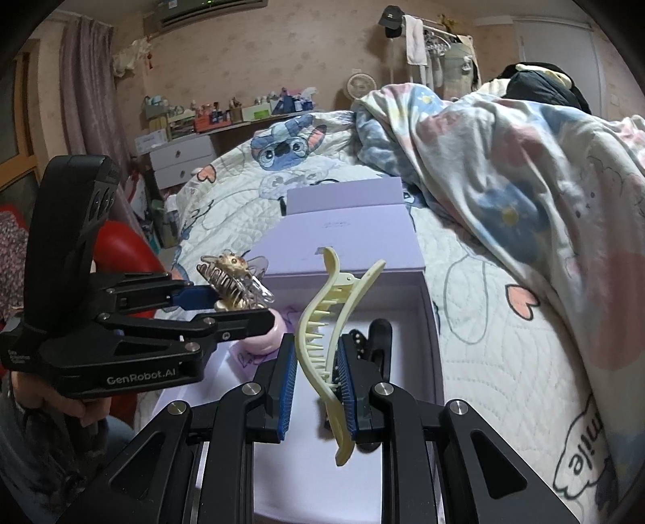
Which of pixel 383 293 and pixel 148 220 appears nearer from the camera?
pixel 383 293

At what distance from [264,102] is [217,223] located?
137.5 centimetres

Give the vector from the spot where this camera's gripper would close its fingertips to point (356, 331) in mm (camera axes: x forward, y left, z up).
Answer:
(99, -35, -16)

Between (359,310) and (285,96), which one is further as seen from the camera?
(285,96)

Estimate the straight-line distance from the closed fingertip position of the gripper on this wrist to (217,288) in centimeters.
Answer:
8.4

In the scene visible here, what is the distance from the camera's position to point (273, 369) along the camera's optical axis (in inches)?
3.55

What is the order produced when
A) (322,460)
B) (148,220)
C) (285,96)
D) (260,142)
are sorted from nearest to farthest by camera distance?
(322,460) < (260,142) < (285,96) < (148,220)

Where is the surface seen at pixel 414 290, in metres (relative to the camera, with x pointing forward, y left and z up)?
(0.241, -0.098, -0.015)

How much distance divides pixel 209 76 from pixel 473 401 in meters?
2.079

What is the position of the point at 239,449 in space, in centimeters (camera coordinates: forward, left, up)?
(5.1, 2.0, -4.5)

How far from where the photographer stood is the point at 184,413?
0.200 feet

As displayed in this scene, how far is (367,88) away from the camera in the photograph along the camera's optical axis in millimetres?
1336

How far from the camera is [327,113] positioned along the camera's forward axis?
674 millimetres

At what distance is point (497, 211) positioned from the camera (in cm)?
28.7

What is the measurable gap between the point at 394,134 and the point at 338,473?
661 mm

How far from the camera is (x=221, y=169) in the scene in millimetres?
606

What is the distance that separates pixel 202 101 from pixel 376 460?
202.2 centimetres

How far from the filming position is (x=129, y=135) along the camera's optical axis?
3.850 feet

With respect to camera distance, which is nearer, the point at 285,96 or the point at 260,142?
the point at 260,142

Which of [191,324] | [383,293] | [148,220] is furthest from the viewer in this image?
[148,220]

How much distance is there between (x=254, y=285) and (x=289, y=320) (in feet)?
0.343

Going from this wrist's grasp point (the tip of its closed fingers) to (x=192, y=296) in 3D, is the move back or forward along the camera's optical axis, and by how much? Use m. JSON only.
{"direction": "forward", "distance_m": 0.034}

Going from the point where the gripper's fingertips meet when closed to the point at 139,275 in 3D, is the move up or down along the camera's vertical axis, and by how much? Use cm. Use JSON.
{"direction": "up", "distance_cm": 3.6}

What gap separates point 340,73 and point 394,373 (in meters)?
2.003

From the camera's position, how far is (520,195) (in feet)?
0.831

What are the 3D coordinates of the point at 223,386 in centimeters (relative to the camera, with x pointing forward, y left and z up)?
(22.8, 9.9, -11.6)

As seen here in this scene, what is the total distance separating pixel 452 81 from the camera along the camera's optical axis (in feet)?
3.626
